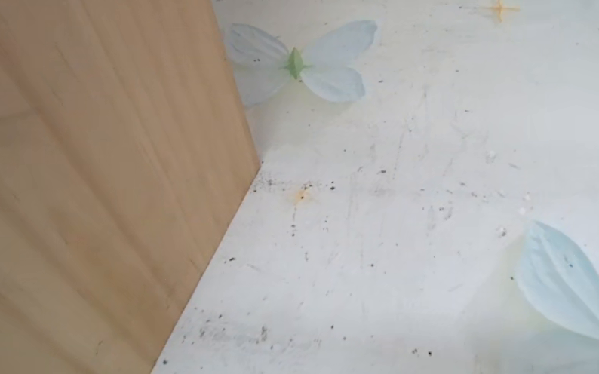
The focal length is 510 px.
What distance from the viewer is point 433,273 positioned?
219 mm

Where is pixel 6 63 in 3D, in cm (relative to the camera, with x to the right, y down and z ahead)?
(-6.9, -2.8, 13.9)

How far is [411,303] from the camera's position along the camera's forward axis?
0.695ft

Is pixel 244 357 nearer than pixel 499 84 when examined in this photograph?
Yes

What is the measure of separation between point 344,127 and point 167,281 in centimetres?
12.5

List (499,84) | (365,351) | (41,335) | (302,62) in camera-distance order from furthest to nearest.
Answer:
1. (302,62)
2. (499,84)
3. (365,351)
4. (41,335)

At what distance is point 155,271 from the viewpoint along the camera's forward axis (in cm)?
20.7

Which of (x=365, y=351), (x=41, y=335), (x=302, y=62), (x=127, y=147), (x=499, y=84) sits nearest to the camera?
(x=41, y=335)

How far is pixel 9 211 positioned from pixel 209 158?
3.70 inches

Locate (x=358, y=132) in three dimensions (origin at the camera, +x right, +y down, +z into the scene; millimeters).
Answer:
(35, -28, 283)

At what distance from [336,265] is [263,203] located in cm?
5.2

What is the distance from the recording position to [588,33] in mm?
306

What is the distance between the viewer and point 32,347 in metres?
0.16

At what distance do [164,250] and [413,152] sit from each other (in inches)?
5.18

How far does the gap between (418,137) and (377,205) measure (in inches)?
1.98

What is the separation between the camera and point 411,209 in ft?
0.80

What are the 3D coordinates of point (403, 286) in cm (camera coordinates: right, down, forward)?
(4.7, 4.1, 21.7)

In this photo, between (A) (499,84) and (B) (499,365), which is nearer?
(B) (499,365)

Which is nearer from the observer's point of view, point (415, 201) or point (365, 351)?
point (365, 351)

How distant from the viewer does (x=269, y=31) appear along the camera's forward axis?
35.8cm

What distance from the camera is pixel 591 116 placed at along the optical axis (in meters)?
0.26

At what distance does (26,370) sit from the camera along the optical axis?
0.16 metres

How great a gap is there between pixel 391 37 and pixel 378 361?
0.21 metres
